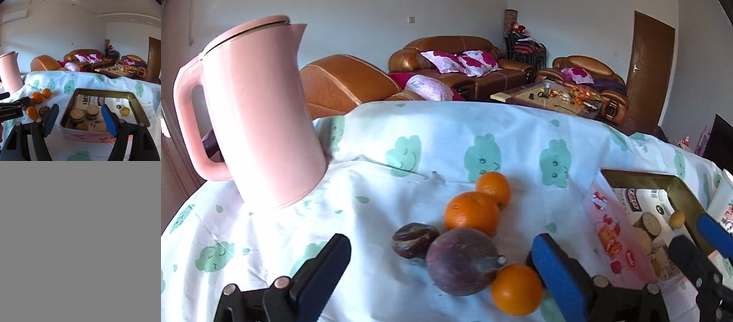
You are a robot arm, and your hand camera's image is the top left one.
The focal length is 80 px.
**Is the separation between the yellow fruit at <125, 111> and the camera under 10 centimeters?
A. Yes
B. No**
B

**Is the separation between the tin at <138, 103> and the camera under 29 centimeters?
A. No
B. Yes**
B

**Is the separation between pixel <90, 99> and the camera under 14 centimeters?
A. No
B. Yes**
A

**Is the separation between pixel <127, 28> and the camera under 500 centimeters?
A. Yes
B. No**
A

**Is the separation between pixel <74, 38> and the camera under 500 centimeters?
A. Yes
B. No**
A

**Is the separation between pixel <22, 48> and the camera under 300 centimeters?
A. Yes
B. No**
A

